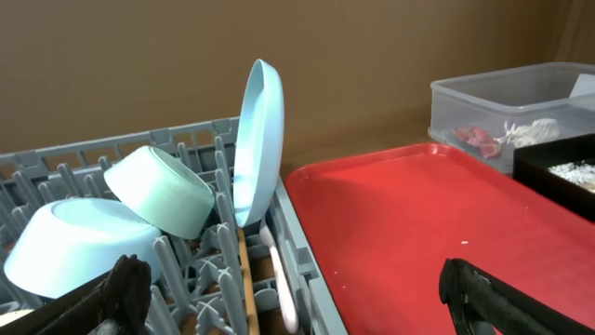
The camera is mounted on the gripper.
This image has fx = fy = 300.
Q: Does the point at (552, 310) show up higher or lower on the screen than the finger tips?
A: lower
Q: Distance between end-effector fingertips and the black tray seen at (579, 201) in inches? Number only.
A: 16.0
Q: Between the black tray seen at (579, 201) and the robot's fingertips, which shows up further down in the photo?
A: the robot's fingertips
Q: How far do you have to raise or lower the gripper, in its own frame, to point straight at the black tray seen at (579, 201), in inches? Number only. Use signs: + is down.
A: 4.4
